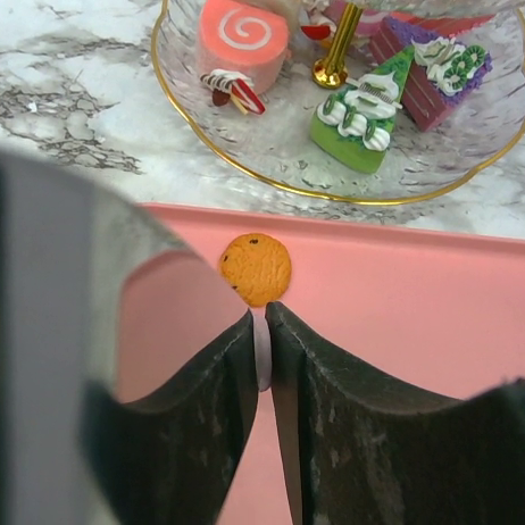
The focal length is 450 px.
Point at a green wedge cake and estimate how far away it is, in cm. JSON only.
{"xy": [353, 124], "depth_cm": 24.9}
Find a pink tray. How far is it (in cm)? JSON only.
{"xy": [455, 314], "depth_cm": 25.0}
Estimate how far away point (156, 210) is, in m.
0.265
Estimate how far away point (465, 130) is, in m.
0.289
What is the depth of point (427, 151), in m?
0.288
